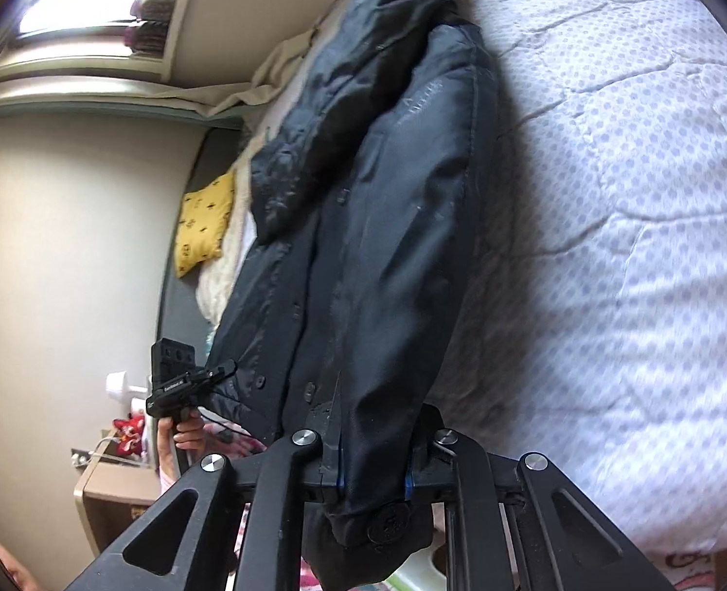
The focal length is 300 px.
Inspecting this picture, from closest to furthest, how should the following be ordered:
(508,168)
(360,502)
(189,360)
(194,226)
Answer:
(360,502) → (508,168) → (189,360) → (194,226)

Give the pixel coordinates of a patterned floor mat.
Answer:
(364, 590)

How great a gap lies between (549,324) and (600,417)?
1.80 inches

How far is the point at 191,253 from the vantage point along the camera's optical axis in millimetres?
941

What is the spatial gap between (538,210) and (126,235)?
1.38 metres

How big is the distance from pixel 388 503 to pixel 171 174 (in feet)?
4.76

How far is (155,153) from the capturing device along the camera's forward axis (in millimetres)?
1016

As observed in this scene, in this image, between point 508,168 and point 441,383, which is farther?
point 441,383

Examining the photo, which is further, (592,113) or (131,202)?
(131,202)

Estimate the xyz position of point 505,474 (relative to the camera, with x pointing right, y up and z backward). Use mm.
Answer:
(36, -46, -61)

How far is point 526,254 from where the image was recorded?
124 mm

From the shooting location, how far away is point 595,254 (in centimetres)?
9.2

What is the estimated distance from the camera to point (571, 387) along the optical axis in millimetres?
94

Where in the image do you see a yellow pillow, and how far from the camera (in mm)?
(203,225), 927 mm

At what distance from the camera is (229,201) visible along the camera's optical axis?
954mm

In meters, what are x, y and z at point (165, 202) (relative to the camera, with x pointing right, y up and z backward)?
(-0.858, 0.409, -1.048)

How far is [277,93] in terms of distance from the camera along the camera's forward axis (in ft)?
2.67

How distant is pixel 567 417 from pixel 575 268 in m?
0.06

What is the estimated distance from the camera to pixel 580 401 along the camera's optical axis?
3.48 inches
